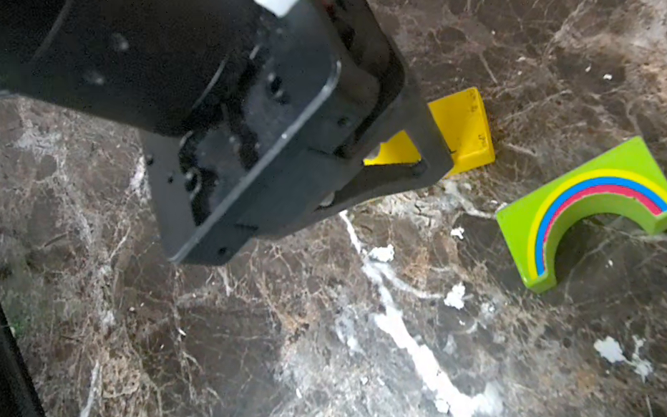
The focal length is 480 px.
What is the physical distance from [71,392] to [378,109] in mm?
247

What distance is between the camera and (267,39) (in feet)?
0.391

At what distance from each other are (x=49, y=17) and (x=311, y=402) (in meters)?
0.169

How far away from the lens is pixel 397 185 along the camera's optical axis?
18.4 centimetres

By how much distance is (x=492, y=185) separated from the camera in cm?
19.9

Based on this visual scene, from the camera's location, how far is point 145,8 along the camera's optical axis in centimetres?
10.5

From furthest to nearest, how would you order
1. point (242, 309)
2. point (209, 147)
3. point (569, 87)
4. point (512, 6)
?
1. point (242, 309)
2. point (512, 6)
3. point (569, 87)
4. point (209, 147)

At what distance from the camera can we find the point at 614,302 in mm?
164

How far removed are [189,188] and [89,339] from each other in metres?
0.199

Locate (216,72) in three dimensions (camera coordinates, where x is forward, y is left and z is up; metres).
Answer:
(0.118, 0.024, 0.029)

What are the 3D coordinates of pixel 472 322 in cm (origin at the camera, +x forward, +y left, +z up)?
(19.2, -5.7, -4.3)

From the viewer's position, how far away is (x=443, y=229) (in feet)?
0.678

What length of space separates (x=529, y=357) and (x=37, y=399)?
0.860 ft

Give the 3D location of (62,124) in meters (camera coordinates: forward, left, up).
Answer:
(0.359, 0.162, 0.051)

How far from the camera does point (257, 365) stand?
24.2 centimetres

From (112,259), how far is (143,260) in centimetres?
2.3

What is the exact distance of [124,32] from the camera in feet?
0.347

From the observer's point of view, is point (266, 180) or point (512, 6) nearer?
point (266, 180)

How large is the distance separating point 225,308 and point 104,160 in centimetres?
12.9

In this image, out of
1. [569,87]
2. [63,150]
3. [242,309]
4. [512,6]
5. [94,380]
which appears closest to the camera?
[569,87]

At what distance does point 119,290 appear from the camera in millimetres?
298

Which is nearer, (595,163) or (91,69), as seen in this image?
(91,69)

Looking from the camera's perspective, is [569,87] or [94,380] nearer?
[569,87]
